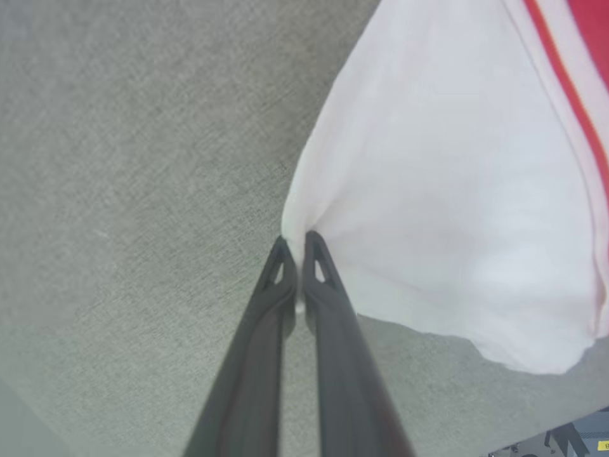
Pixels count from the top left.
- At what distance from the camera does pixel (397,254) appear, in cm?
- about 12.7 cm
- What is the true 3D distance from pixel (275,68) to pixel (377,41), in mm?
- about 38 mm
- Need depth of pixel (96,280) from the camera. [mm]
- about 166 mm
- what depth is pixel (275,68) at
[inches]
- about 4.5 in
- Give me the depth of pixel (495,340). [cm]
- about 13.2 cm
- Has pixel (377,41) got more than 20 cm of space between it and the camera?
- no
